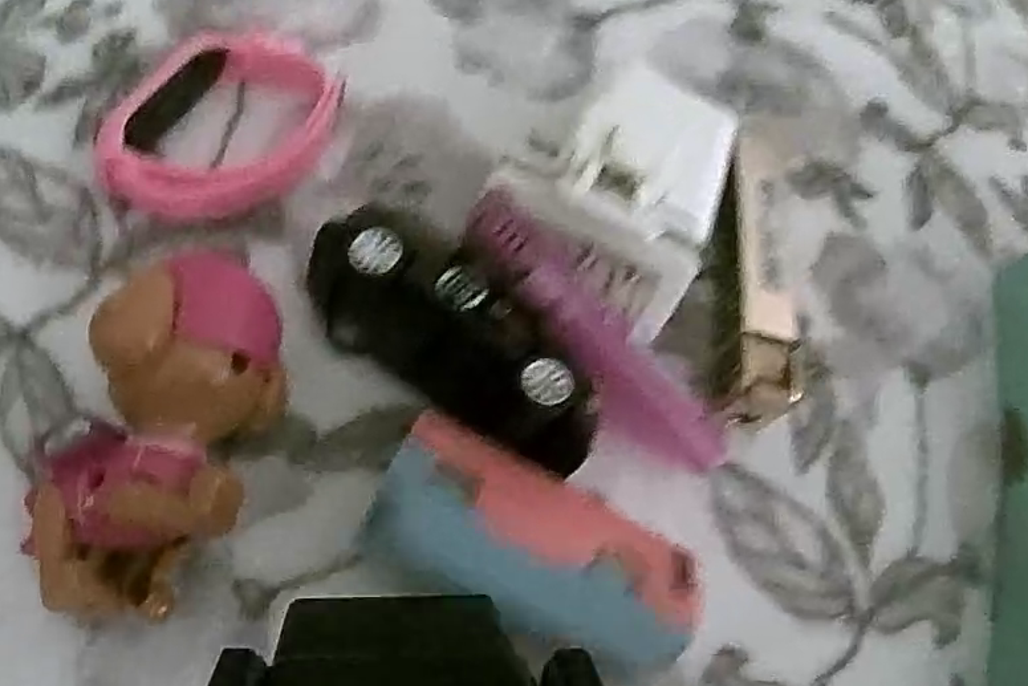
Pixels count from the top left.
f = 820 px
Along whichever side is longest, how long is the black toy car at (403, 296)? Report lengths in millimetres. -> 68mm.
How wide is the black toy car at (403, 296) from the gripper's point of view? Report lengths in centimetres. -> 3.1cm.
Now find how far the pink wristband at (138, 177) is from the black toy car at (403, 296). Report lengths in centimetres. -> 7.5cm.
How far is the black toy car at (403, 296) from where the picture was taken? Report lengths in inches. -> 6.4in.
